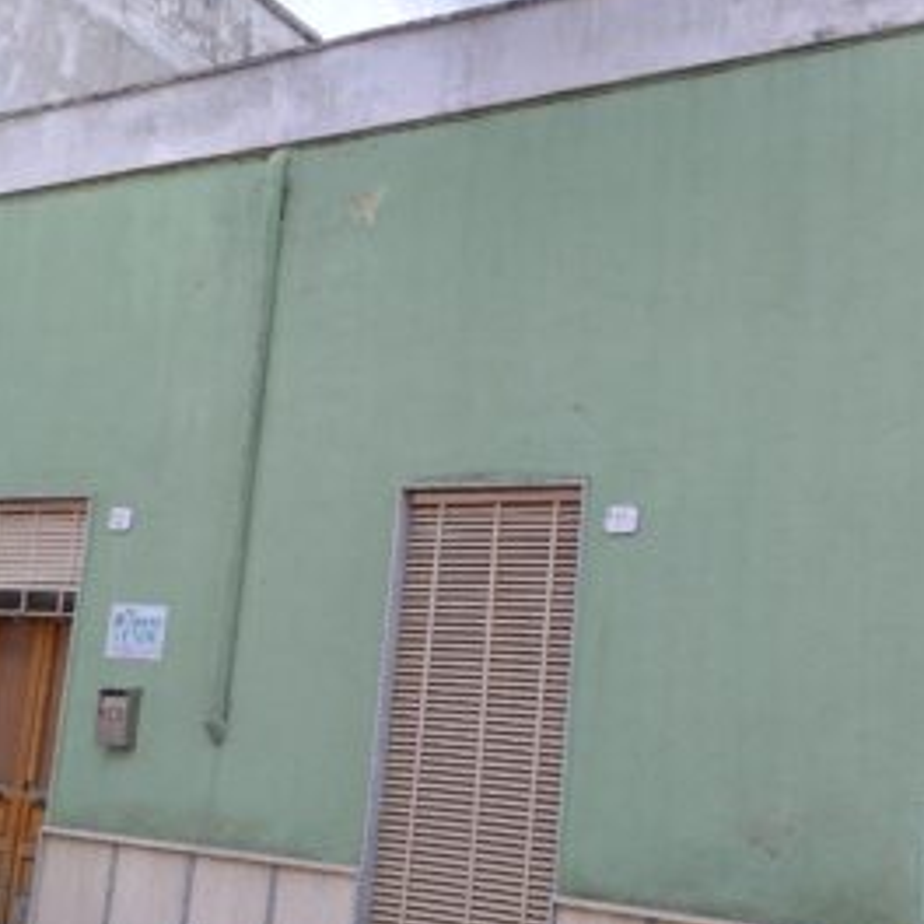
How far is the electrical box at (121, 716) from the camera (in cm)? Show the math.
Endpoints: (119, 688), (119, 753)
Real size ≈ 35.4 cm
Size in pixels = 753 − 688 = 65 px
Focal length ≈ 1300 px
Depth = focal length × real size / size in pixels = 1300 × 35.4 / 65 = 708.0 cm
